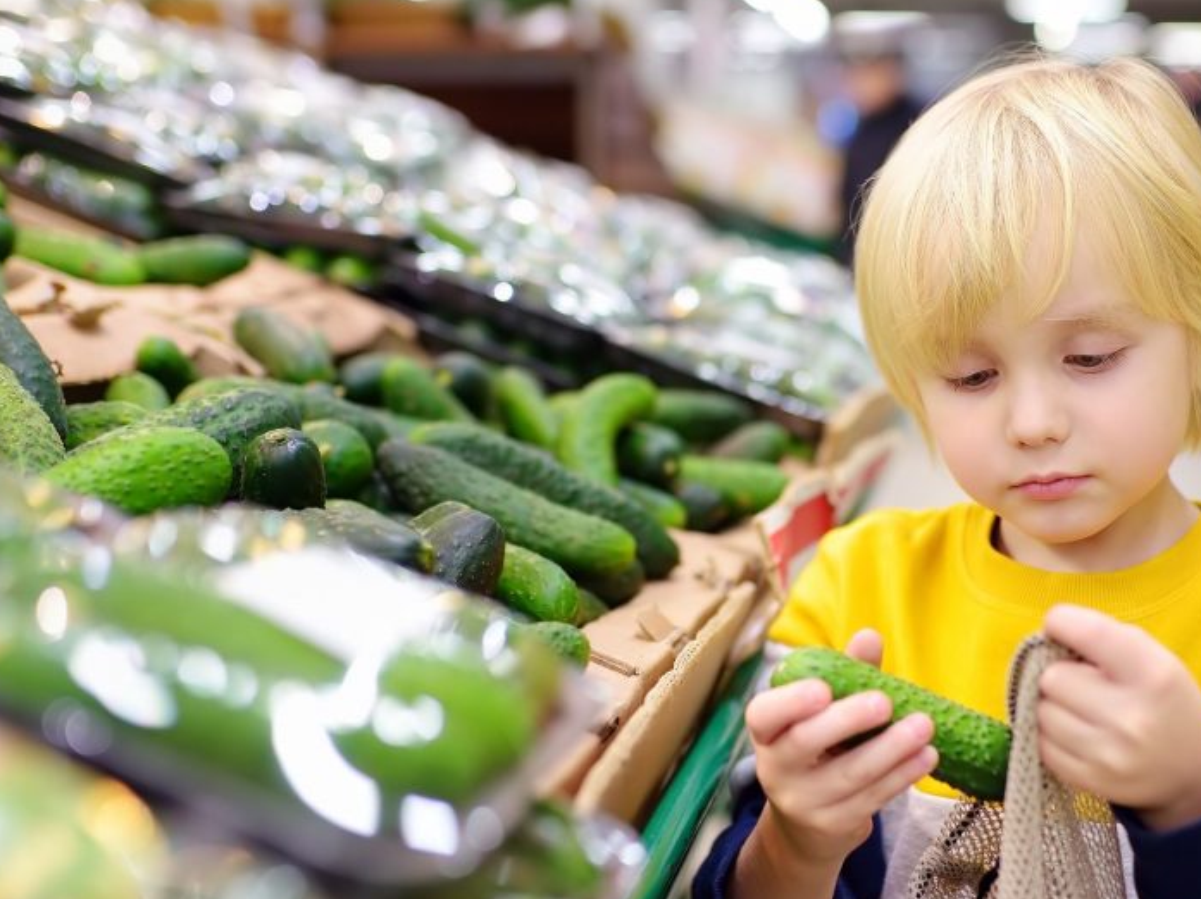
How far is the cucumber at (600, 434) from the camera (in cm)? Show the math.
Edge pixels: (633, 373), (582, 476)
True size ≈ 15.3 cm
Size in the image = √((633 − 582)² + (476 − 373)²) = 115 px
Focal length ≈ 1550 px
Depth = focal length × true size ÷ size in the image = 1550 × 15.3 ÷ 115 = 206.2 cm
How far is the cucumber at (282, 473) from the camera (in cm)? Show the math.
Edge pixels: (239, 468), (325, 468)
True size ≈ 7.2 cm
Size in the image = 325 − 239 = 86 px
Depth = focal length × true size ÷ size in the image = 1550 × 7.2 ÷ 86 = 129.8 cm
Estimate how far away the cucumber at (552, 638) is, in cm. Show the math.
Edge pixels: (521, 623), (587, 665)
True size ≈ 6.2 cm
Size in the image = √((587 − 521)² + (665 − 623)²) = 78 px
Depth = focal length × true size ÷ size in the image = 1550 × 6.2 ÷ 78 = 123.2 cm
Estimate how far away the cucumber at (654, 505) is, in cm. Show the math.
Edge pixels: (623, 478), (685, 526)
True size ≈ 9.9 cm
Size in the image = √((685 − 623)² + (526 − 478)²) = 78 px
Depth = focal length × true size ÷ size in the image = 1550 × 9.9 ÷ 78 = 196.7 cm
